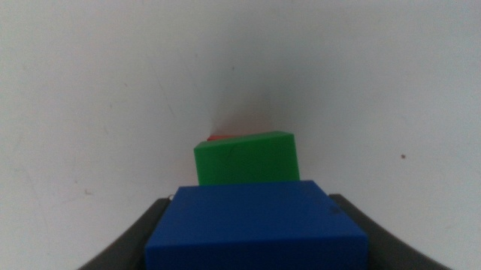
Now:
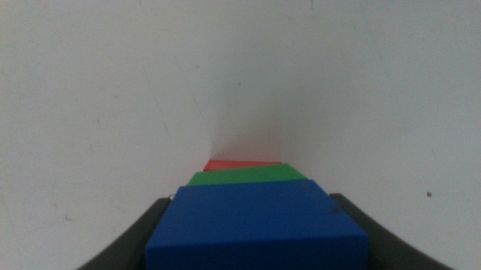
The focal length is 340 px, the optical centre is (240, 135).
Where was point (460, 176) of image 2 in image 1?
[429, 139]
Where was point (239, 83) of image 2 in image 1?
[233, 67]
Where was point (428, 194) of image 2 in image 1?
[402, 156]
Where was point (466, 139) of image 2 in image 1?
[433, 107]
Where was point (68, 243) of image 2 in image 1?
[89, 214]
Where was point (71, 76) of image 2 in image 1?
[84, 67]
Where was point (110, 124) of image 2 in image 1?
[121, 108]
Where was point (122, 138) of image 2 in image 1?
[133, 120]
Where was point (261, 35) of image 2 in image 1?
[250, 24]
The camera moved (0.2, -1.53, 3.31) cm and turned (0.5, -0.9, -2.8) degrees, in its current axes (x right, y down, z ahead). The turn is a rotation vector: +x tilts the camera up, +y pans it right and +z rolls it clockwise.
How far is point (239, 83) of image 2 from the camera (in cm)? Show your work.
Match in image 1: (233, 67)
Lens distortion: small
Corrected for the turn = (233, 67) rotated by (-0.5, 0.9, 2.8) degrees = (242, 70)
Disparity in y = 70 - 83 = -13 px
Pixels from centre = 70 - 135 = -65 px
Depth = (focal length × move down - pixels from centre × move ahead) / disparity = (340 × (-1.53) - (-65) × 3.31) / (-13) = (-520.2 - (-215.15)) / (-13) = -305.05 / (-13) = 23.5 cm
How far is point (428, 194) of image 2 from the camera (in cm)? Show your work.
Match in image 1: (402, 156)
Lens distortion: small
Corrected for the turn = (402, 156) rotated by (-0.5, 0.9, 2.8) degrees = (407, 167)
Disparity in y = 167 - 194 = -27 px
Pixels from centre = 167 - 135 = 32 px
Depth = (focal length × move down - pixels from centre × move ahead) / disparity = (340 × (-1.53) - 32 × 3.31) / (-27) = (-520.2 - 105.92) / (-27) = -626.12 / (-27) = 23.2 cm
